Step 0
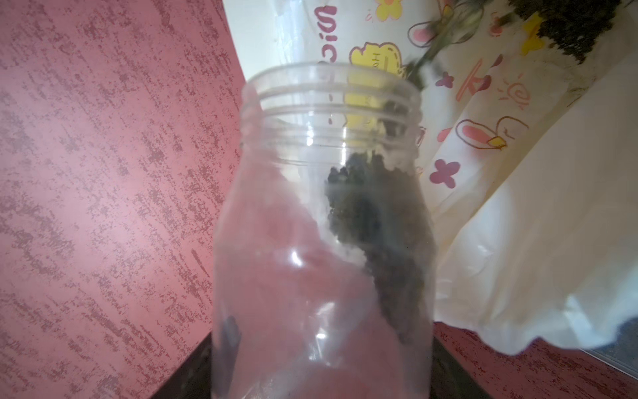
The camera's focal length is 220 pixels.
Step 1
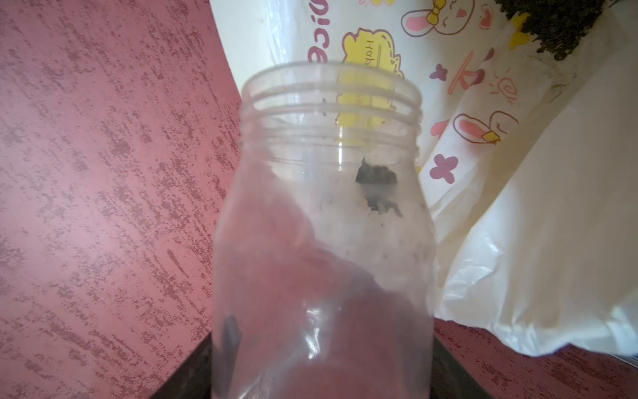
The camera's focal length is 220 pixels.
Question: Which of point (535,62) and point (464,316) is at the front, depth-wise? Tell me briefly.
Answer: Point (464,316) is nearer the lens.

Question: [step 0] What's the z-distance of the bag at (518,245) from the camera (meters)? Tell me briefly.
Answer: Its depth is about 0.102 m.

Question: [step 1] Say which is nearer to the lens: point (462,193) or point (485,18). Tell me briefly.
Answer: I'd say point (462,193).

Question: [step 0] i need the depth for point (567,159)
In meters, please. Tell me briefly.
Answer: About 0.113 m from the camera.

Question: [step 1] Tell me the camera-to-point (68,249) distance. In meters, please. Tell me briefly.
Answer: That's 0.323 m.

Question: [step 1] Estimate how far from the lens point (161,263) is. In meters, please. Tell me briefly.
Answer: Roughly 0.392 m.

